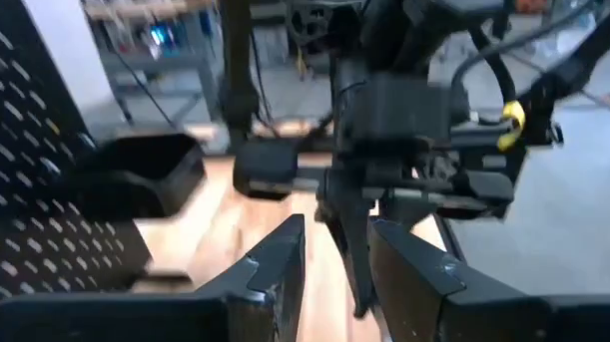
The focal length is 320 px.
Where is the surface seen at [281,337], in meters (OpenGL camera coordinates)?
(-0.005, -0.034, -0.066)

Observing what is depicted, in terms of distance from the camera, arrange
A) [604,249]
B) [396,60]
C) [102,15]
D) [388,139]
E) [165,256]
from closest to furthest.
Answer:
[388,139]
[396,60]
[165,256]
[604,249]
[102,15]

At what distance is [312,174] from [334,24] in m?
0.114

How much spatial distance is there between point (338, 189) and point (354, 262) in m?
0.046

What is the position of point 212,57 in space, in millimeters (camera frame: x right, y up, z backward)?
(-645, 791, -2271)

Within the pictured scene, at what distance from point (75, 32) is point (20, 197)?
414 mm

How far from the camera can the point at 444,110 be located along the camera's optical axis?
174mm

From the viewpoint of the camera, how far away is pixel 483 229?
1.506 metres

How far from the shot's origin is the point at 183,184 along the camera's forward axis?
313 millimetres

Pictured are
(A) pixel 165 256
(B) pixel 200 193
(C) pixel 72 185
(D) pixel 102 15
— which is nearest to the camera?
(C) pixel 72 185

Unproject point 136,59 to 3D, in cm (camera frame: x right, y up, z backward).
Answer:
(-114.4, 75.8, -221.3)

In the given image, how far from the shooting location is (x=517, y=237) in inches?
56.93

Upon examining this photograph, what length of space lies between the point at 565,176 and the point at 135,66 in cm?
275.4

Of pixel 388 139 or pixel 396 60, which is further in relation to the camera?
pixel 396 60

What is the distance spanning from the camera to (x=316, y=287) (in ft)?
1.357

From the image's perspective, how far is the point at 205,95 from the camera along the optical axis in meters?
2.322

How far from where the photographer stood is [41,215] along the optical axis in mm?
297

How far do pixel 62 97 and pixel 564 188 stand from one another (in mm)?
2150

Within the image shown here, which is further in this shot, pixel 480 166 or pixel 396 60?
pixel 480 166

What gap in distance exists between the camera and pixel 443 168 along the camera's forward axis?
0.690 meters

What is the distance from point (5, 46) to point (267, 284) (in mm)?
339

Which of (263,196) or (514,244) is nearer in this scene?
(263,196)

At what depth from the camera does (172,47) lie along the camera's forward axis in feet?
7.417
